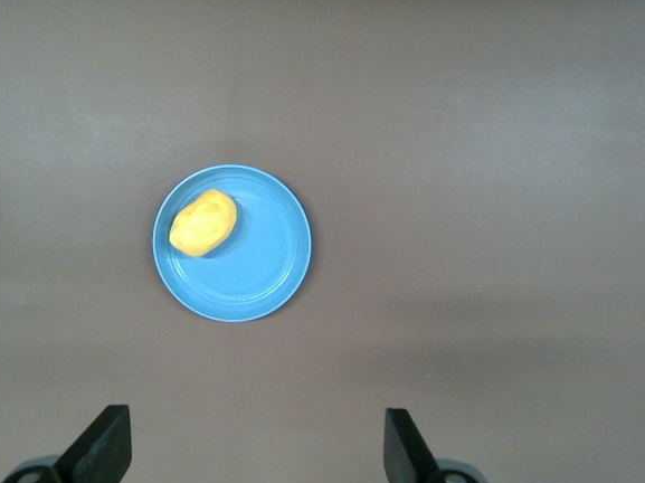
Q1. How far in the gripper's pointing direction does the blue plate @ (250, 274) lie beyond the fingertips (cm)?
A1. The blue plate @ (250, 274) is 40.6 cm ahead.

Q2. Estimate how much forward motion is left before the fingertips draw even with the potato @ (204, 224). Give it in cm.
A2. About 35.9 cm, forward only.

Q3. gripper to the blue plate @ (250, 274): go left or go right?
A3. Hmm, left.

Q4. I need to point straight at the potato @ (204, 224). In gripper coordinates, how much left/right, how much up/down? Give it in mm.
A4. It's 88 mm left and 60 mm up in the gripper's frame.

